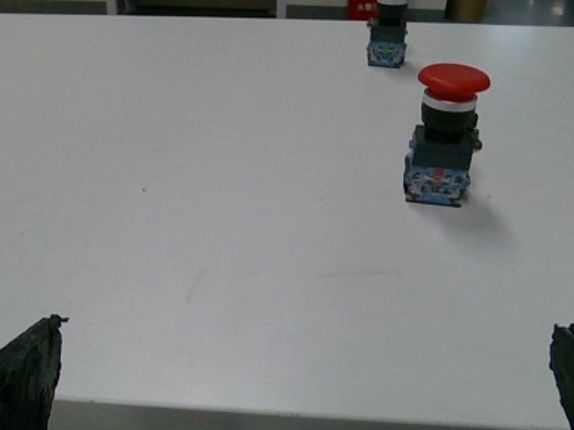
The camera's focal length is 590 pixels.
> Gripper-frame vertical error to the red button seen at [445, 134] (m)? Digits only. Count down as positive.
0.058
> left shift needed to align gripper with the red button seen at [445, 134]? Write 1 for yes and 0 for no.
0
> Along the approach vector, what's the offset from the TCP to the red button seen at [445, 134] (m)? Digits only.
0.223
